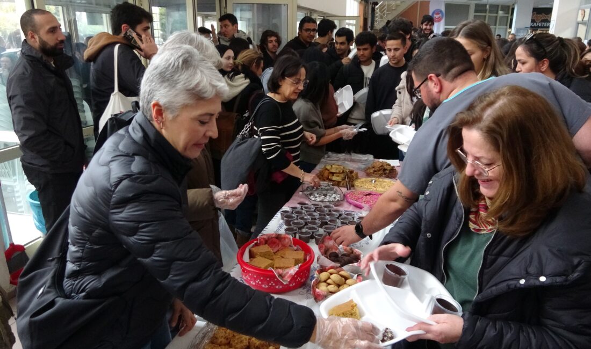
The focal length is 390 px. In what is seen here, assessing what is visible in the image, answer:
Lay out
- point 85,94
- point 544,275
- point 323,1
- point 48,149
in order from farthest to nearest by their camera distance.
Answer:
point 323,1 → point 85,94 → point 48,149 → point 544,275

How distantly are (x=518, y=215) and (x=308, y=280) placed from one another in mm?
812

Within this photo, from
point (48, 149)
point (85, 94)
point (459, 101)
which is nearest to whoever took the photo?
point (459, 101)

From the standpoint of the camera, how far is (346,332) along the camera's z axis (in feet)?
3.50

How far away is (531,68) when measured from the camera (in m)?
2.56

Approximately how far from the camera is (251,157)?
2248 mm

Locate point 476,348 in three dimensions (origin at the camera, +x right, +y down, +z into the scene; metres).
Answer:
(0.47, 0.45, 1.00)

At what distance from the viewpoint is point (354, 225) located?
5.58 ft

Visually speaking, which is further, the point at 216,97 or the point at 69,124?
the point at 69,124

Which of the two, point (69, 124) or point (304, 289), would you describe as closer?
point (304, 289)

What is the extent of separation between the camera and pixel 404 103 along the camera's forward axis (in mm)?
3252

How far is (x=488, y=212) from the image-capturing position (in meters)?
1.03

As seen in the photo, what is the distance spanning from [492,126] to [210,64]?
2.41 ft

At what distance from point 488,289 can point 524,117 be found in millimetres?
454

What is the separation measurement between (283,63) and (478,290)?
1.73 metres

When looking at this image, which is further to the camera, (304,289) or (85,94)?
(85,94)

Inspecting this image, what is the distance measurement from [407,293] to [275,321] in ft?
1.58

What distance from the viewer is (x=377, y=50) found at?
18.9 feet

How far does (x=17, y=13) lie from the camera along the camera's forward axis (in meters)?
2.80

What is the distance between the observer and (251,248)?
1539 millimetres

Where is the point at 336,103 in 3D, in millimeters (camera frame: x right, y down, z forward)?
(372, -644, 3490)

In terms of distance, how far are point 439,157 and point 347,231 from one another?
0.52 meters

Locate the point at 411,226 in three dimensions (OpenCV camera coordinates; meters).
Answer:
(0.44, 0.20, 1.47)
